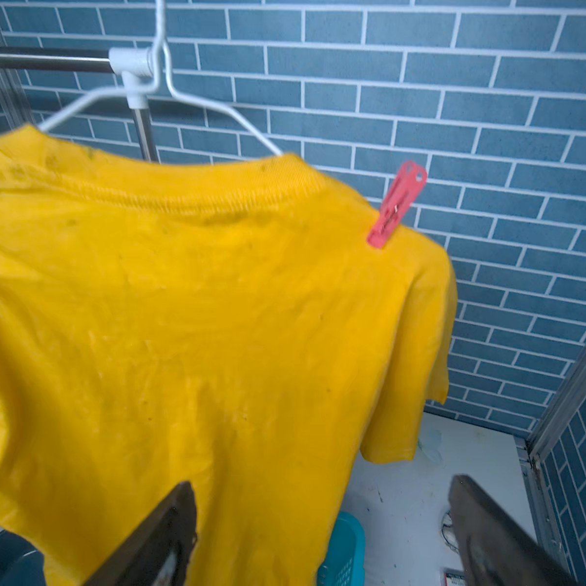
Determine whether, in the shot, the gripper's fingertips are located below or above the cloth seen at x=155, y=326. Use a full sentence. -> The gripper's fingertips appear below the cloth seen at x=155, y=326 in the shot.
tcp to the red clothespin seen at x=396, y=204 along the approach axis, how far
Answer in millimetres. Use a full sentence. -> The axial distance from the jaws to the red clothespin seen at x=396, y=204 is 171 millimetres.
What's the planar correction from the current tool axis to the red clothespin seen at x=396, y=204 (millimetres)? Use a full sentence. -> The alignment correction needed for the red clothespin seen at x=396, y=204 in the end effector's frame is 55 millimetres to the right and 43 millimetres up.
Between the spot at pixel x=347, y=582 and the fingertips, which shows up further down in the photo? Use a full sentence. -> The spot at pixel x=347, y=582 is further down in the photo.
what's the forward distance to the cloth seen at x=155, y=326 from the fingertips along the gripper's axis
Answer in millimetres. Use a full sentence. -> Along where the gripper points, the separation between its tips and the cloth seen at x=155, y=326 is 154 millimetres.
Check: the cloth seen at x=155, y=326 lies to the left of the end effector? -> yes
